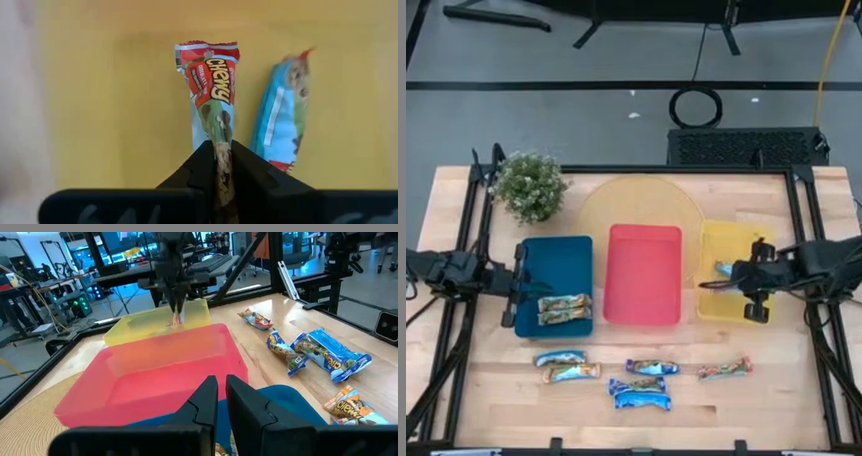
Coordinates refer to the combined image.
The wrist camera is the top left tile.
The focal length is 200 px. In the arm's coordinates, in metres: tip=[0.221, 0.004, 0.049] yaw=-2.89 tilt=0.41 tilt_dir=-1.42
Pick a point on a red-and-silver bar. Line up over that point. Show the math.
Red-and-silver bar: at (210, 87)
Spot straight below the gripper: (209, 138)
Error right in the image ~ -0.005 m
Error up in the image ~ 0.031 m
Image right, in the arm's axes = (cos(yaw), sin(yaw)) = (cos(-2.89), sin(-2.89)) = (-0.969, -0.249)
Image up, in the arm's axes = (-sin(yaw), cos(yaw)) = (0.249, -0.969)
Move = error right * image right + error up * image up = -0.005 * (-0.969, -0.249) + 0.031 * (0.249, -0.969) = (0.013, -0.029) m
Goal = tip + move = (0.221, 0.004) + (0.013, -0.029) = (0.234, -0.025) m
Length of the move = sqrt(0.013**2 + (-0.029)**2) = 0.032 m
Lined up already (within 0.02 m)? 0.032 >= 0.02, so no
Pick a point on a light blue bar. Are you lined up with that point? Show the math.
Light blue bar: at (283, 115)
Spot straight below the gripper: (209, 138)
Error right in the image ~ 0.050 m
Error up in the image ~ 0.018 m
Image right, in the arm's axes = (cos(yaw), sin(yaw)) = (cos(-2.89), sin(-2.89)) = (-0.969, -0.249)
Image up, in the arm's axes = (-sin(yaw), cos(yaw)) = (0.249, -0.969)
Move = error right * image right + error up * image up = 0.050 * (-0.969, -0.249) + 0.018 * (0.249, -0.969) = (-0.044, -0.030) m
Goal = tip + move = (0.221, 0.004) + (-0.044, -0.030) = (0.177, -0.026) m
Length of the move = sqrt((-0.044)**2 + (-0.030)**2) = 0.053 m
Lined up (within 0.02 m)? 0.053 >= 0.02, so no
